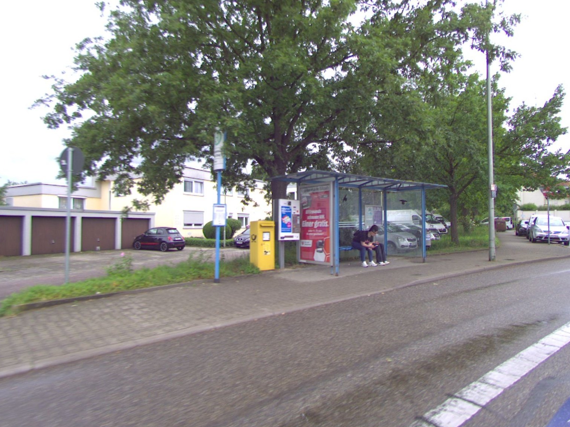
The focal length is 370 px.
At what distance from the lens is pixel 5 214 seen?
61.7 ft

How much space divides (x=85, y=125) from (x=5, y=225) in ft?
41.9

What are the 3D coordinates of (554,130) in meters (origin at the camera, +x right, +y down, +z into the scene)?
(10.64, -3.14, 14.61)

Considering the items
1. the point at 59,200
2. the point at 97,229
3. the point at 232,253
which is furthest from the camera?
the point at 59,200

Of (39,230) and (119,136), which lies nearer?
(119,136)

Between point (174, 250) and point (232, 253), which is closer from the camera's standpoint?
point (232, 253)

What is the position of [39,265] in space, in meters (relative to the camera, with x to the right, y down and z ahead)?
(-10.36, 2.13, 15.65)

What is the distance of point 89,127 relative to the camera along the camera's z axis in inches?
407

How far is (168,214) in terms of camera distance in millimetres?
28800

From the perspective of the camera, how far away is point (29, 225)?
1953 cm

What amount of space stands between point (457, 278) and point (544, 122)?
10448mm

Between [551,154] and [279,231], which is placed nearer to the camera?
[279,231]

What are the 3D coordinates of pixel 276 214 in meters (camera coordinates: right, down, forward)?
(-0.22, 0.02, 9.55)

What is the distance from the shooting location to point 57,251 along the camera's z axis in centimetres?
2097

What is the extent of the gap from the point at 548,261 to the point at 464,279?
17.0 ft

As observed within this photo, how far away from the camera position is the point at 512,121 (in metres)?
15.4

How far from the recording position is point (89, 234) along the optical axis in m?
22.6

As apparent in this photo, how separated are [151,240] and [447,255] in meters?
17.7

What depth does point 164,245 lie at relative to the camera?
2330 cm

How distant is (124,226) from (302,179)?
18600 millimetres

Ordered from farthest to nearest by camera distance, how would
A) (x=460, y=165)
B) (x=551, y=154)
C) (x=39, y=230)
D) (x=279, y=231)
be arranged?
(x=39, y=230) → (x=460, y=165) → (x=551, y=154) → (x=279, y=231)

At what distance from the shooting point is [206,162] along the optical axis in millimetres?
16857

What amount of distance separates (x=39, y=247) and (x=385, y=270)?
1918 centimetres
